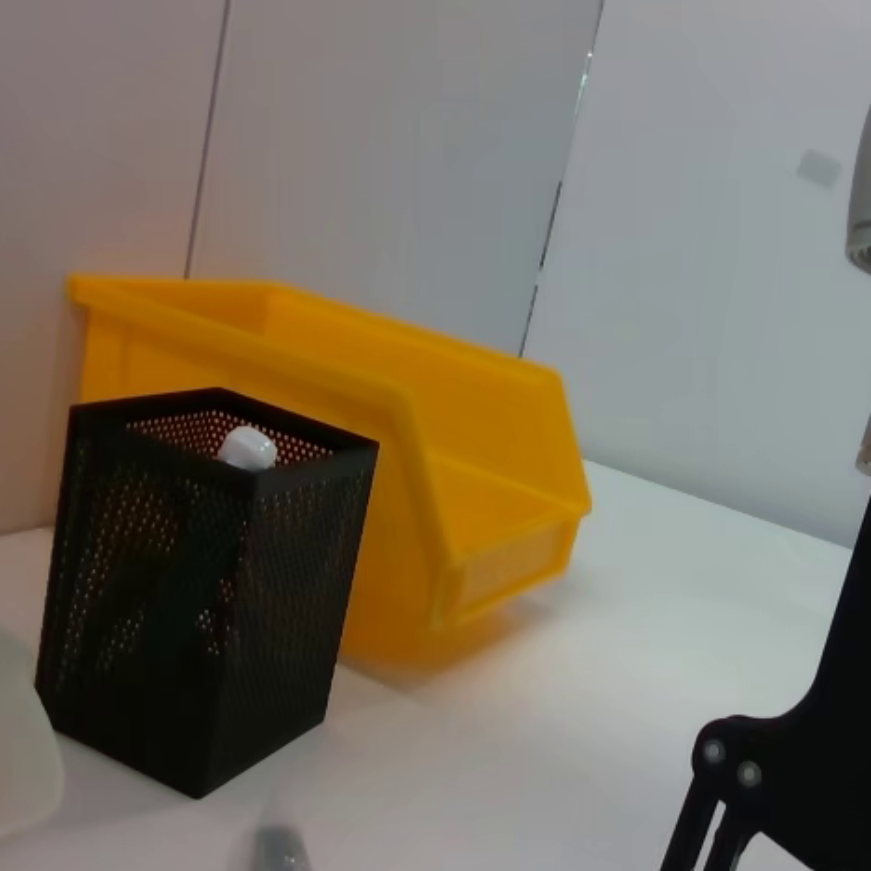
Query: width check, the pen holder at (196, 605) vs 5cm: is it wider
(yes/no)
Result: yes
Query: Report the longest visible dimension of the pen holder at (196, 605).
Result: 13.7cm
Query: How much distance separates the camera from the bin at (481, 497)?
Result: 57.4cm
